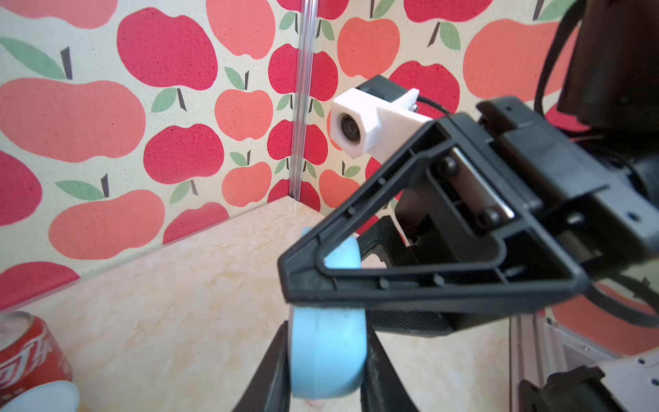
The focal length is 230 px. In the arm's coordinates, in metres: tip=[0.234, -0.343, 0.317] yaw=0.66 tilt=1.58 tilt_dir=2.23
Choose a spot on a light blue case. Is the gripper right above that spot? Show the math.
Light blue case: at (327, 356)
Spot straight below the gripper: (325, 332)
Error right in the image: about -0.001 m
Error up in the image: about -0.018 m
Image right, in the arm's axes = (cos(yaw), sin(yaw)) = (cos(0.66), sin(0.66)) = (0.790, 0.613)
Image up, in the arm's axes = (-sin(yaw), cos(yaw)) = (-0.613, 0.790)
Move = error right * image right + error up * image up = -0.001 * (0.790, 0.613) + (-0.018) * (-0.613, 0.790) = (0.010, -0.015) m
Goal = tip + move = (0.234, -0.343) + (0.010, -0.015) = (0.244, -0.358) m
Length of the move = sqrt(0.010^2 + (-0.015)^2) = 0.018 m
Lined up (within 0.02 m)? 0.018 < 0.02, so yes
